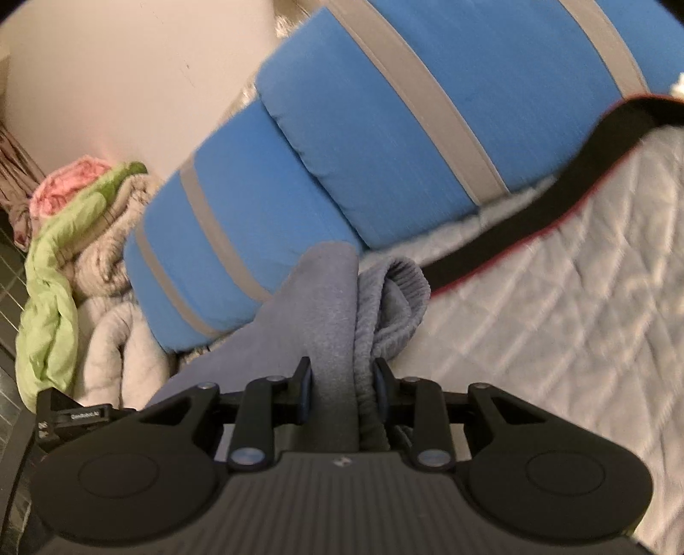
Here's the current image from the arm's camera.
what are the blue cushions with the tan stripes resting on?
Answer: the light gray quilted bedding
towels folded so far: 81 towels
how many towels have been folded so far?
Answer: 81 towels have been folded so far.
Verify: the spot at pixel (320, 211) has smaller depth from the camera than the quilt at (577, 299). Return JSON.
Answer: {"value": false}
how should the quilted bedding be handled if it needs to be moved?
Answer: grab a fold or an edge of it and lift slowly so it doesn't snag or drag other things along.
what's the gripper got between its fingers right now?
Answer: it's holding a bunched-up piece of soft grayish-blue fabric.
